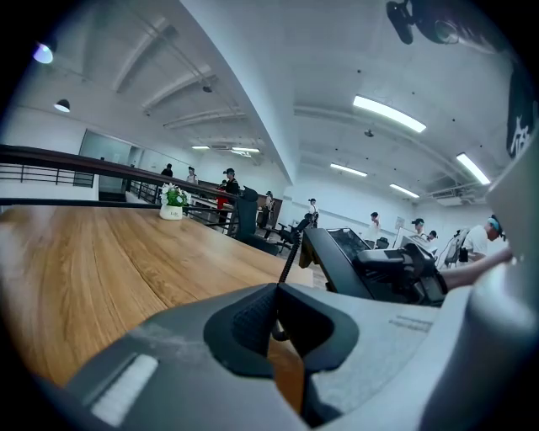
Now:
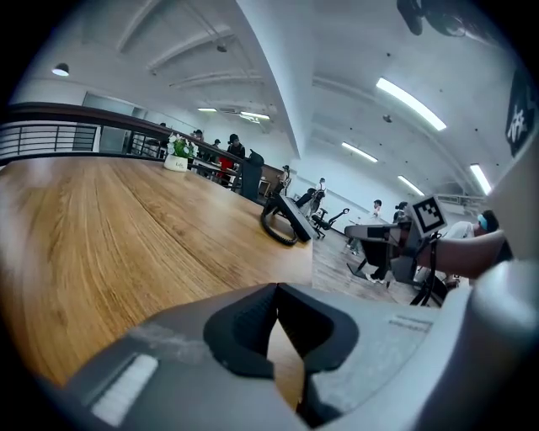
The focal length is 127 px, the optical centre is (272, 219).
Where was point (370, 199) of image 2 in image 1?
[366, 212]
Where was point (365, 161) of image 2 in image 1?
[355, 177]
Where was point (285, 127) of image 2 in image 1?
[275, 158]
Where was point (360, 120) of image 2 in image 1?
[343, 140]
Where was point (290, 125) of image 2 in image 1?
[279, 155]
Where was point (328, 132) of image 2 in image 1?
[316, 156]
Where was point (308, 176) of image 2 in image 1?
[303, 200]
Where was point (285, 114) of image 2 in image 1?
[272, 145]
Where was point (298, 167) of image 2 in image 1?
[292, 193]
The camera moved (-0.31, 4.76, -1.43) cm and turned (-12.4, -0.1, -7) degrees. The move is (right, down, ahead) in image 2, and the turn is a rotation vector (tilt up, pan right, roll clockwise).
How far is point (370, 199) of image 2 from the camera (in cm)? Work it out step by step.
Same point in image 1: (366, 212)
Lens distortion: too large to triangulate
Depth by eye ≈ 401.0 cm
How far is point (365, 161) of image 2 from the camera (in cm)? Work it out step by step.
Same point in image 1: (355, 177)
Lens distortion: too large to triangulate
Depth by eye ≈ 384.1 cm
